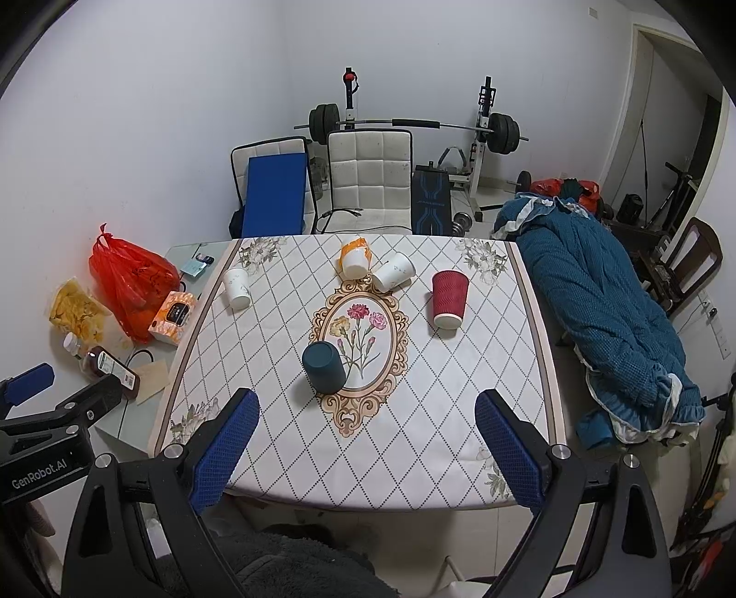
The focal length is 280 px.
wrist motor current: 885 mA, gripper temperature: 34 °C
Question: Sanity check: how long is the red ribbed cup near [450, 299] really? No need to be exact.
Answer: 5 in

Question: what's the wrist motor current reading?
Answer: 885 mA

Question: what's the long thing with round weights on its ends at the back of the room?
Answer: it's a barbell resting on a rack.

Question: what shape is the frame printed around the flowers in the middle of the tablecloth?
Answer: it's an oval with fancy scrolled edges.

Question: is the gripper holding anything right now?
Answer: no, the jaws are open and there's nothing between them.

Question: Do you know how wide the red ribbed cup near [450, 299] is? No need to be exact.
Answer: 3 in

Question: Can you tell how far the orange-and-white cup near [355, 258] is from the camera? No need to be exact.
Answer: 26 in

